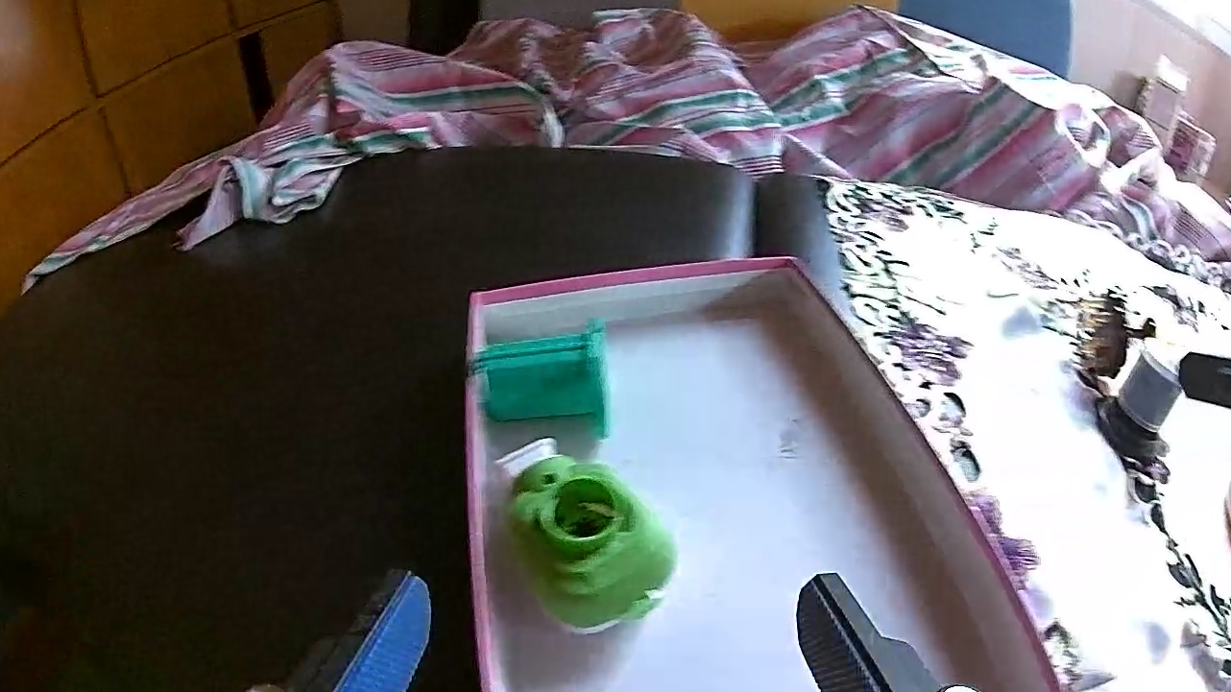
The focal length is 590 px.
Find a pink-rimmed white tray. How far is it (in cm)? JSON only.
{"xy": [887, 406], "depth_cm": 25.7}
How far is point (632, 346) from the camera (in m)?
0.321
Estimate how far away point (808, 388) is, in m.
0.296
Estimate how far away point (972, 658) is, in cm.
18.9
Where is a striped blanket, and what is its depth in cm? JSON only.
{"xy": [663, 103], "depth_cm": 64.6}
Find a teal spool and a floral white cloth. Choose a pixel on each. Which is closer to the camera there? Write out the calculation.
Teal spool: at (545, 381), depth: about 26.5 cm
Floral white cloth: at (1000, 323), depth: about 34.7 cm
Depths: 26.5 < 34.7
Closer: teal spool
